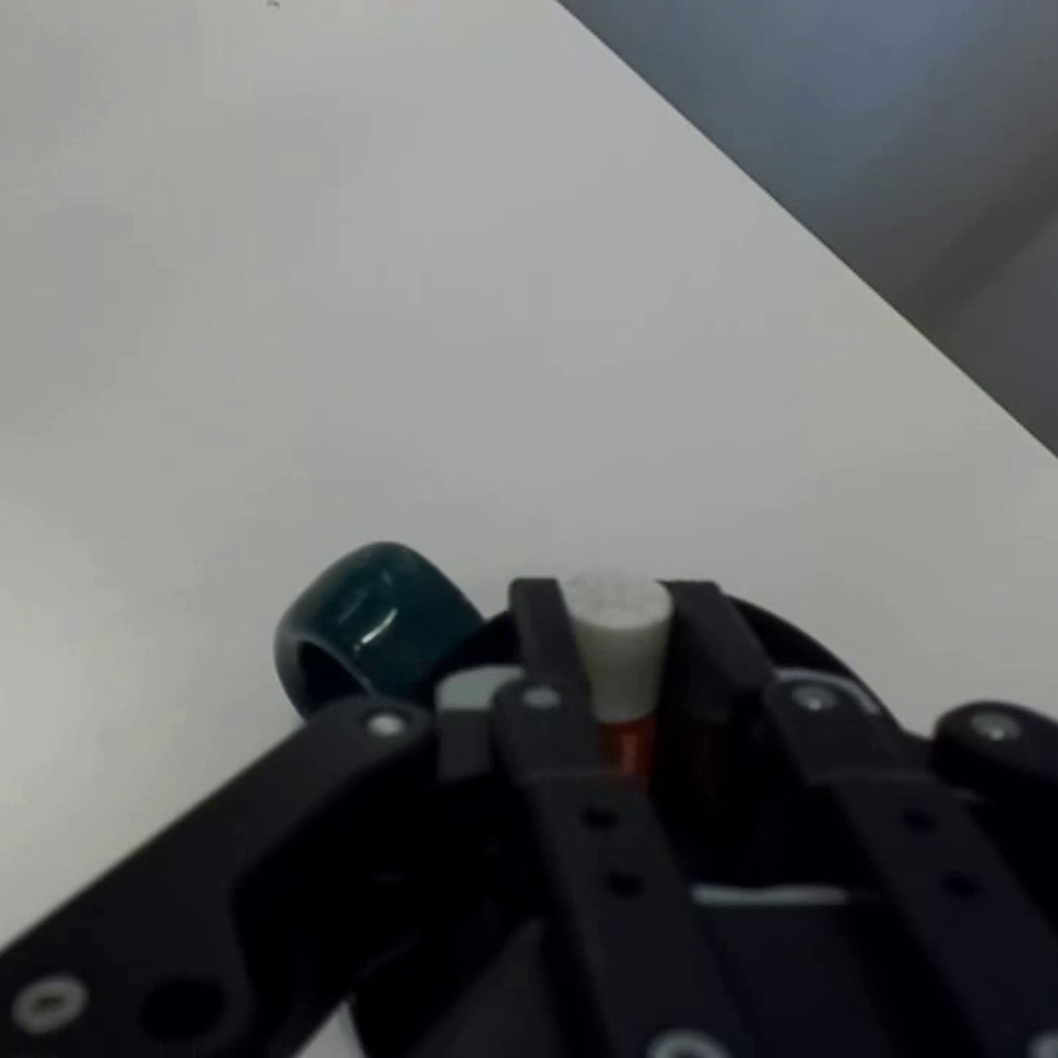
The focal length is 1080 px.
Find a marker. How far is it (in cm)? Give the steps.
Pixel: (616, 600)
Endpoints: (611, 573), (653, 743)
Apparent size = sqrt((653 - 611)^2 + (743 - 573)^2) = 175 px
Actual size: about 2.8 cm
Depth = focal length * actual size / apparent size = 1080 * 2.8 / 175 = 17.3 cm
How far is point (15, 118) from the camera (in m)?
0.312
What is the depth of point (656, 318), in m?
0.321
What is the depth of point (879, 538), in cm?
30.4
